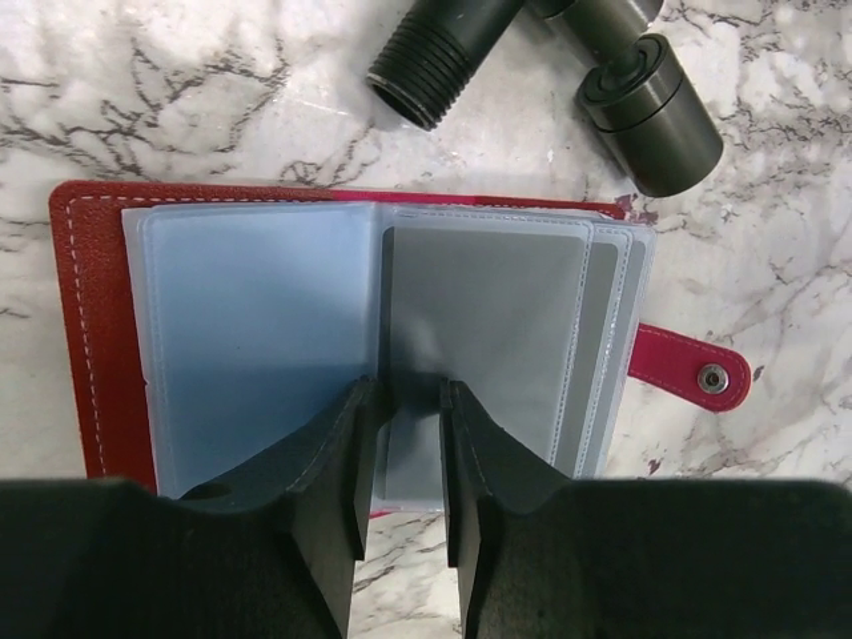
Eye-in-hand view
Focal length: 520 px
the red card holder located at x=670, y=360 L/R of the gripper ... right
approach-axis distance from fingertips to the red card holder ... 1.9 cm
